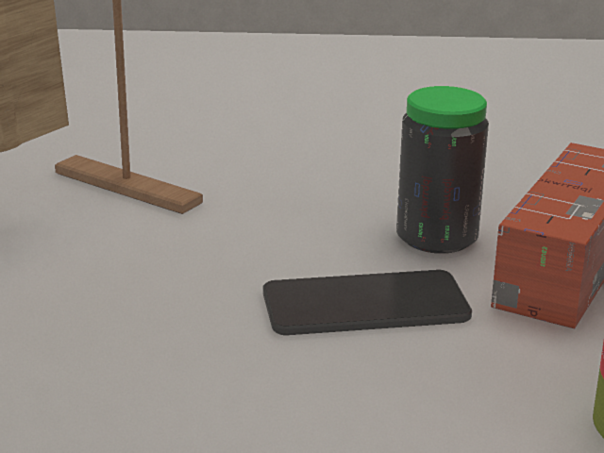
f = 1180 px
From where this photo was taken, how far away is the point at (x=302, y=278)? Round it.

The camera is 0.95 metres from the point at (x=302, y=278).

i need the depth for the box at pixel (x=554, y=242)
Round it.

About 0.88 metres from the camera.

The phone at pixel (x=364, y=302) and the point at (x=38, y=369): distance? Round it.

That's roughly 0.25 metres.

